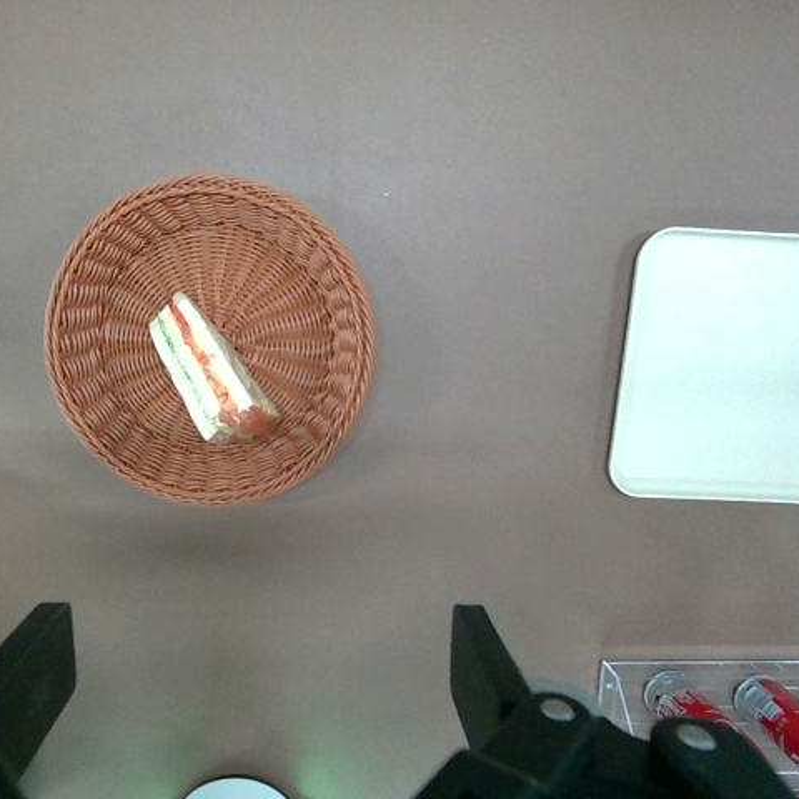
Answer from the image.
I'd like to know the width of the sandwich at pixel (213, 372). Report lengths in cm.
5.9 cm
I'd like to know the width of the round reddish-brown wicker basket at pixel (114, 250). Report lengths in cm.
29.3 cm
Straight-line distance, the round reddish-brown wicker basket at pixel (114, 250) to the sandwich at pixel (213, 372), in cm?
15.3 cm
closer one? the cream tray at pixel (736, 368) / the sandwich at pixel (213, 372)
the sandwich
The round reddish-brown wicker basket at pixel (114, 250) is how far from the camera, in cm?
57.5 cm
